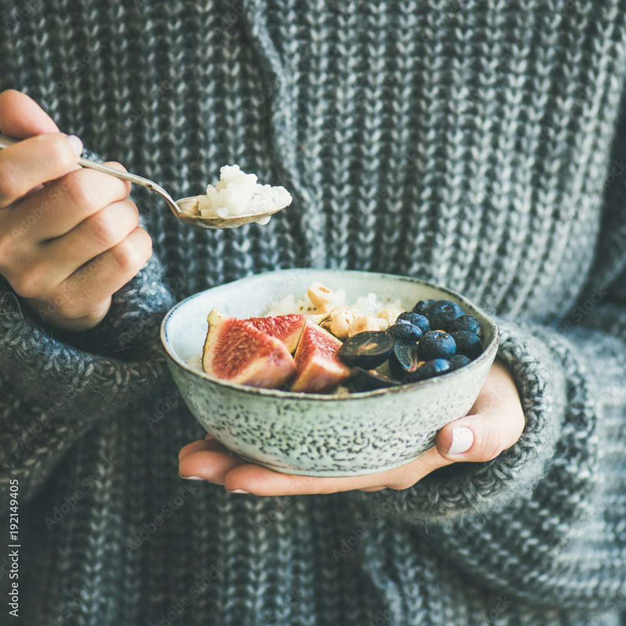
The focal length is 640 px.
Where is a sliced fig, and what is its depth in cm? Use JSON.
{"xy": [245, 354], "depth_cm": 30.7}
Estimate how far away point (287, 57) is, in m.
0.41
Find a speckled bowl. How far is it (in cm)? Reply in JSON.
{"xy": [318, 414], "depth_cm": 26.5}
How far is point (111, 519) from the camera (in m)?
0.45
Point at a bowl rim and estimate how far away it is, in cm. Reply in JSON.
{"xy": [332, 397], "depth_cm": 26.1}
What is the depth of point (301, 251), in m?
0.44
